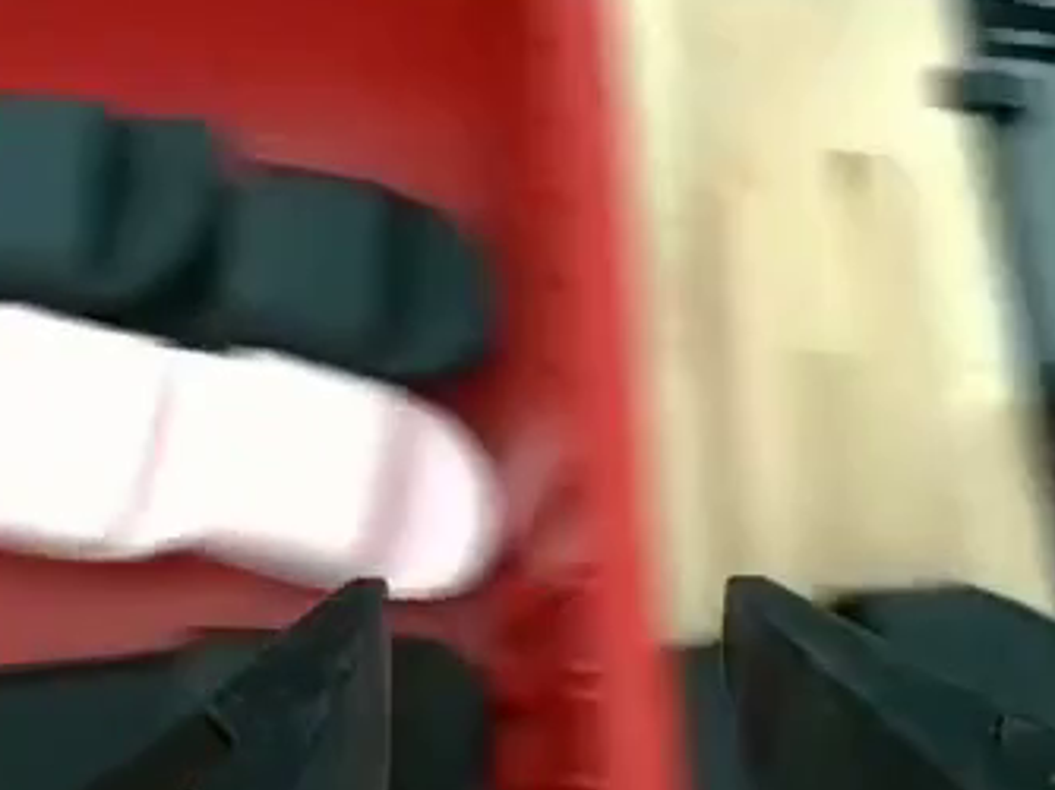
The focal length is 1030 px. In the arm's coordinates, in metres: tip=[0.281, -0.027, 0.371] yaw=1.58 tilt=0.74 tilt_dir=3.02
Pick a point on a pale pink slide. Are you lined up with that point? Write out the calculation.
Pale pink slide: pixel (33, 434)
Spot straight below the gripper: (392, 785)
Gap right in the image ≈ -0.156 m
Gap up in the image ≈ 0.134 m
Image right, in the arm's axes = (cos(yaw), sin(yaw)) = (cos(1.58), sin(1.58)) = (-0.009, 1.000)
Image up, in the arm's axes = (-sin(yaw), cos(yaw)) = (-1.000, -0.009)
Move = gap right · image right + gap up · image up = -0.156 · (-0.009, 1.000) + 0.134 · (-1.000, -0.009) = (-0.133, -0.157) m
Target = tip + move = (0.281, -0.027) + (-0.133, -0.157) = (0.148, -0.184) m
Length of the move = √((-0.133)² + (-0.157)²) = 0.206 m
Lined up (within 0.02 m)? 0.206 ≥ 0.02, so no
